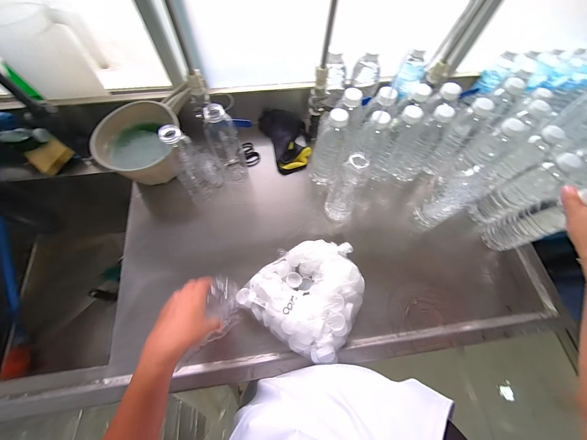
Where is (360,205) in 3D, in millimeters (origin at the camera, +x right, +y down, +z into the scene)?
(189, -42, 726)

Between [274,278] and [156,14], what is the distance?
591mm

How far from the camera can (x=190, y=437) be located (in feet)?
3.20

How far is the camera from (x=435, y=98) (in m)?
0.50

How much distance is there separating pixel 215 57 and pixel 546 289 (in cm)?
90.9

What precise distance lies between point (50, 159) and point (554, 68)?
1.26m

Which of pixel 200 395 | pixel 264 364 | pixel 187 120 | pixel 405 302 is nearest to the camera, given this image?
pixel 264 364

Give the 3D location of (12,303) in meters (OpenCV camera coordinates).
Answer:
(-0.835, 0.247, 0.759)

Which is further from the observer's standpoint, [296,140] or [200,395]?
[200,395]

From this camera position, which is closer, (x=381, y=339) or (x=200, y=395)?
(x=381, y=339)

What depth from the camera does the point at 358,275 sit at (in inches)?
18.68

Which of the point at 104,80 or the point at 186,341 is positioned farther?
the point at 104,80

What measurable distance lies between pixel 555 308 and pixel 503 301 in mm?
99

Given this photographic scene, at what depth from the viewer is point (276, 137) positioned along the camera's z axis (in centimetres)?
65.8

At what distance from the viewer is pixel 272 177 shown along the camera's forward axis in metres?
0.63

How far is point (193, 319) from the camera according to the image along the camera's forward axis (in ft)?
1.23

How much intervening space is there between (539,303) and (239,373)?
24.58 inches

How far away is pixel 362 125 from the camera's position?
1.682 feet

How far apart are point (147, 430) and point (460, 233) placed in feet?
2.21

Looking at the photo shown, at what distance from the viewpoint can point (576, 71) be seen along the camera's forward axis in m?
0.66

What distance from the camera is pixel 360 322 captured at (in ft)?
1.64

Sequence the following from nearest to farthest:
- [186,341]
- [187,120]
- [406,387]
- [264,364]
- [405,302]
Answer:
1. [406,387]
2. [186,341]
3. [264,364]
4. [405,302]
5. [187,120]

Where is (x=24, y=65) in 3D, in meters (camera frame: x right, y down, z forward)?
(-0.570, -0.327, 0.542)
